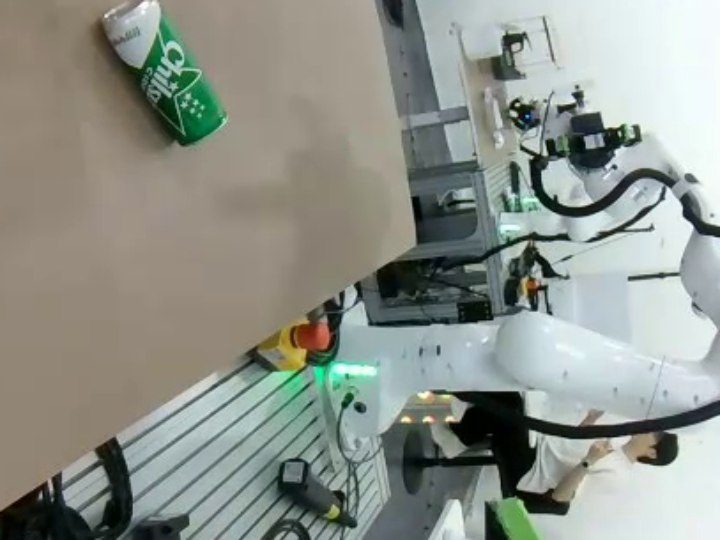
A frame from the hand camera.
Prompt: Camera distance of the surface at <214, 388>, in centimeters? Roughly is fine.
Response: I'd say 80 centimeters.

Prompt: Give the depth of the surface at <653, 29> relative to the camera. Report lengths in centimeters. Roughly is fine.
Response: 379 centimeters, roughly.

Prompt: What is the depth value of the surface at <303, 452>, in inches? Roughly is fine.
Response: 39 inches, roughly.

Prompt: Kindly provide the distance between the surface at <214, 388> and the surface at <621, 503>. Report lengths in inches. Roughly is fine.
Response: About 161 inches.

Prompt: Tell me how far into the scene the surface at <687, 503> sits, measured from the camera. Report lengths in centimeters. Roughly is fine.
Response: Roughly 378 centimeters from the viewpoint.

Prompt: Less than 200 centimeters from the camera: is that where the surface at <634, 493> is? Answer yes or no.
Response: no

